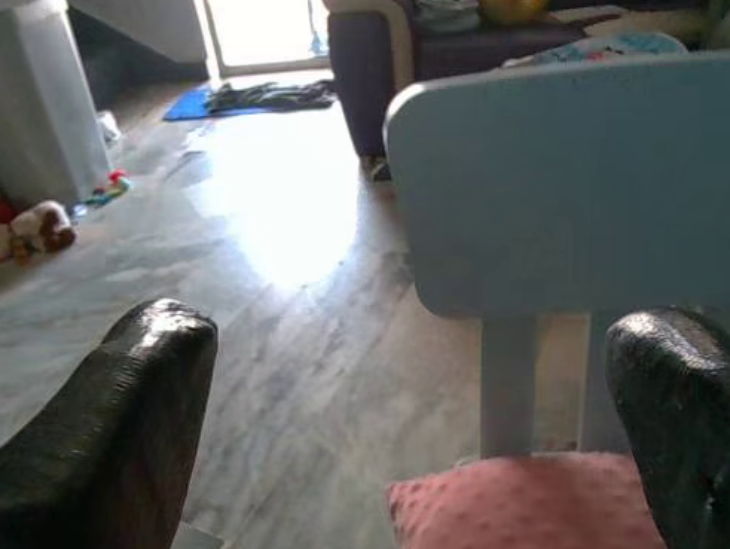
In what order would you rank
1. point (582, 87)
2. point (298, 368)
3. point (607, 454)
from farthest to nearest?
point (298, 368) > point (607, 454) > point (582, 87)

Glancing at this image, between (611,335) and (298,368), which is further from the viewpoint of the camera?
(298,368)

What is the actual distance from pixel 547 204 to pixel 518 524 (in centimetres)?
22.7

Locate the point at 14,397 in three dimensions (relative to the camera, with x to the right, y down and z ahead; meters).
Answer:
(-0.641, 0.226, 1.102)

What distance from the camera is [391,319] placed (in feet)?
3.900

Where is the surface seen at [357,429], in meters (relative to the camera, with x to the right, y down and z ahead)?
(-0.011, 0.251, 0.972)

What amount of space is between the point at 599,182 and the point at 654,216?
0.165 feet

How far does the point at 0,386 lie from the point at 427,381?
79.9 centimetres

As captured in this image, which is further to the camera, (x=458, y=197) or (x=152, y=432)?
(x=458, y=197)

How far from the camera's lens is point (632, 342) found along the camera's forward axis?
0.093m

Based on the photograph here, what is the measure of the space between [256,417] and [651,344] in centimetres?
97.7

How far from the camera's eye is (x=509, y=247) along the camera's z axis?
0.451 metres

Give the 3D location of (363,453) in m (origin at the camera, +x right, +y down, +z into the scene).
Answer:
(-0.001, 0.280, 0.936)

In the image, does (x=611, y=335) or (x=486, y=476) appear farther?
(x=486, y=476)

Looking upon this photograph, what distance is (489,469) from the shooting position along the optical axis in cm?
47.2

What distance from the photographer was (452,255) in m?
0.456

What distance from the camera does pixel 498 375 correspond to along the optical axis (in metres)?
0.503

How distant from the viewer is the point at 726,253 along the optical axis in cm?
44.6

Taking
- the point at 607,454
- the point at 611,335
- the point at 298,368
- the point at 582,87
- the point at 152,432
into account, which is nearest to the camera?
the point at 152,432

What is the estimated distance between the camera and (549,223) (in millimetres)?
443

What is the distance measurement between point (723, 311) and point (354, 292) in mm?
858

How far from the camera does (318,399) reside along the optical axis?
1.033 m
